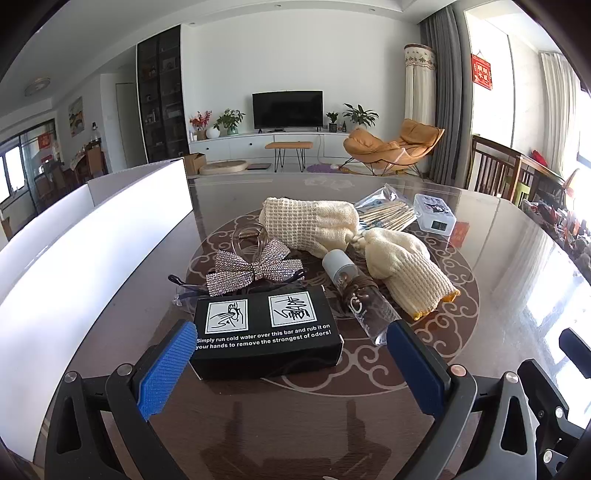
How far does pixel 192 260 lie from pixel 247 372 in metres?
0.175

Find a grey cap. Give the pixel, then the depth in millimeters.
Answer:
(338, 265), 211 millimeters

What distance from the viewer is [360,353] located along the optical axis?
16.1cm

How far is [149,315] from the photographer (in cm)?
19.4

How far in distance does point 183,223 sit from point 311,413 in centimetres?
34.0

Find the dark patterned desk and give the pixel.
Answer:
(498, 258)

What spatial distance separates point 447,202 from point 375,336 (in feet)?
1.418

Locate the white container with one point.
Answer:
(92,236)

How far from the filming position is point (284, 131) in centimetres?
260.0

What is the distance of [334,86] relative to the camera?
7.247 ft

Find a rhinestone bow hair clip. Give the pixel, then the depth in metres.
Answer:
(247, 266), 0.191 metres

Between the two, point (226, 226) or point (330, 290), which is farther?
point (226, 226)

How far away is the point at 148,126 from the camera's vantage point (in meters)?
2.546

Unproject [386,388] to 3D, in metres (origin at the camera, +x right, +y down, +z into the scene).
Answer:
(0.070, 0.096, 0.133)

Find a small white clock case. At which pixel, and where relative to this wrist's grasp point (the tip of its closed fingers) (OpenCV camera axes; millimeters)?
[434, 214], offset (222, -99, 160)

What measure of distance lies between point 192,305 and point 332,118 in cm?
292.6

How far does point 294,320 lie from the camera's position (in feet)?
0.492

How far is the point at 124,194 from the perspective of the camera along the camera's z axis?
0.717 feet

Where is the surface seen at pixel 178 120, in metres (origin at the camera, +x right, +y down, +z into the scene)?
(-1.567, -1.930, 2.527)

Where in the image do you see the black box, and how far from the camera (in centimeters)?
(266, 328), 14.6 centimeters

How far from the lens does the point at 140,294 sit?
218 millimetres

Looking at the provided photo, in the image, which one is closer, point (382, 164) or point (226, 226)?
point (226, 226)

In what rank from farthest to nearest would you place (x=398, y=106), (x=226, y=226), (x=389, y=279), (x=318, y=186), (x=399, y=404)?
(x=398, y=106), (x=318, y=186), (x=226, y=226), (x=389, y=279), (x=399, y=404)
